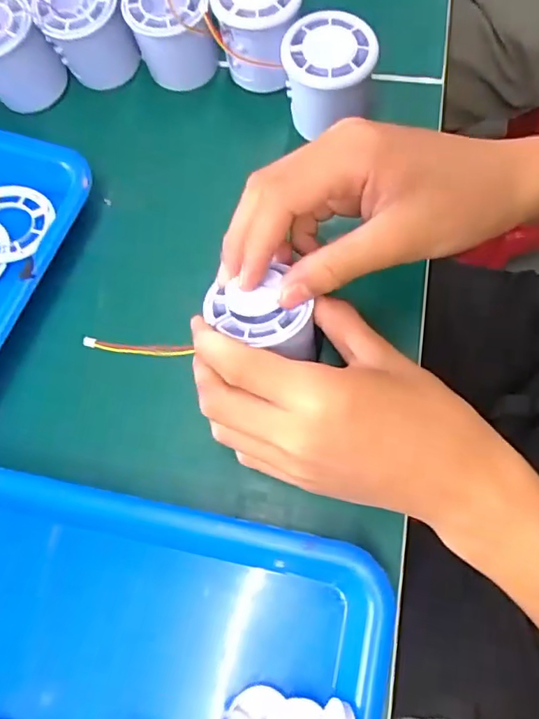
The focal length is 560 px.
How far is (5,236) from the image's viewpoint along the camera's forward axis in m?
0.363

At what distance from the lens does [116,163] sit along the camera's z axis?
38.7cm

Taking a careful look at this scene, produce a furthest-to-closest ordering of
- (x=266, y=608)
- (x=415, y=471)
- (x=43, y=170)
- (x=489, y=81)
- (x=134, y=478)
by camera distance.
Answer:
1. (x=489, y=81)
2. (x=43, y=170)
3. (x=134, y=478)
4. (x=266, y=608)
5. (x=415, y=471)

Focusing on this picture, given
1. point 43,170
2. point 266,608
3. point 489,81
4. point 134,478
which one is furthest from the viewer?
point 489,81

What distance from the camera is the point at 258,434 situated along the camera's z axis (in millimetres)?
259

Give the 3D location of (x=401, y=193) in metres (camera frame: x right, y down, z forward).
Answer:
(0.059, -0.074, 0.245)

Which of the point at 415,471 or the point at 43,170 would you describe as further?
the point at 43,170

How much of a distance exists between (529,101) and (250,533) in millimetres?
625

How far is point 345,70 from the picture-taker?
31.9 cm

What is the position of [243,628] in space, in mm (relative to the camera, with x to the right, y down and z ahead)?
(-13, 137, 291)

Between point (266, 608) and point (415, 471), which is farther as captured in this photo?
point (266, 608)

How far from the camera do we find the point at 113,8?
35.6 centimetres

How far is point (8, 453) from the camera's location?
13.28 inches

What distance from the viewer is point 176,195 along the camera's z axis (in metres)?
0.383

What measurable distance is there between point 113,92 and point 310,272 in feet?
0.808

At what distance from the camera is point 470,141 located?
0.845 ft

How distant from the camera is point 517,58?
2.004 ft

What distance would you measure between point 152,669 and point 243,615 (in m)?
0.053

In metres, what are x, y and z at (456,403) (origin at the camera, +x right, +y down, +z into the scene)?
(0.088, 0.020, 0.257)

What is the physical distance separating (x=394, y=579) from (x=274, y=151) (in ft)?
0.925

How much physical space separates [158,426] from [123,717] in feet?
0.477

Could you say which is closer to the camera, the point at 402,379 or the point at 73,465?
the point at 402,379

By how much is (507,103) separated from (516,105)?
1.1 centimetres
